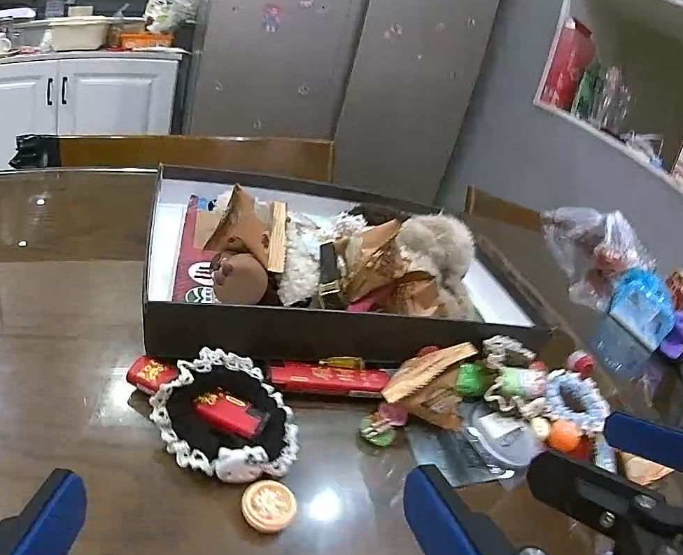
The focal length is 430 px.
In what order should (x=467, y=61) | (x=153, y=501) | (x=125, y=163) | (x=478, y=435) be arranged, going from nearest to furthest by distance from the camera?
(x=153, y=501) → (x=478, y=435) → (x=125, y=163) → (x=467, y=61)

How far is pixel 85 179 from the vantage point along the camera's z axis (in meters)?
0.405

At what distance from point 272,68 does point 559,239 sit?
0.889 m

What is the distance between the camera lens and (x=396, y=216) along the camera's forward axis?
0.412 m

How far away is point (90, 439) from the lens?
173 mm

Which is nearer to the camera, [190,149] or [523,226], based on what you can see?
[190,149]

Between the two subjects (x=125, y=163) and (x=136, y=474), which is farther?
(x=125, y=163)

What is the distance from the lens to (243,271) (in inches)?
10.17

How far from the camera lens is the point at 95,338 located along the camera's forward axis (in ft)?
0.749

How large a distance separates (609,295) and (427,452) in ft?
1.933

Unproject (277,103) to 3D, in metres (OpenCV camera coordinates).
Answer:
(-0.169, -0.531, 1.226)

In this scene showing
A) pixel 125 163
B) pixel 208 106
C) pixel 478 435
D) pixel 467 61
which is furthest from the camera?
pixel 467 61

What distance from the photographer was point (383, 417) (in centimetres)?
24.2

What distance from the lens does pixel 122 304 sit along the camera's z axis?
26.1cm

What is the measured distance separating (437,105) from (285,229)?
4.243ft

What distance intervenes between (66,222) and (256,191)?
182 millimetres

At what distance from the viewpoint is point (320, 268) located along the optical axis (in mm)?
294

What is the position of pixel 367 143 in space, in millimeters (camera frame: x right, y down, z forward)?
(98, -446, 1395)

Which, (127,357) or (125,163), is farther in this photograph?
(125,163)

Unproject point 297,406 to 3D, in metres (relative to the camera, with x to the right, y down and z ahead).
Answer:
(-0.024, 0.074, 0.237)

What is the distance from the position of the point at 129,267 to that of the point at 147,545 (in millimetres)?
215

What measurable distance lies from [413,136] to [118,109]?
42.20 inches

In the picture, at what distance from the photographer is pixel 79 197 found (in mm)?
370
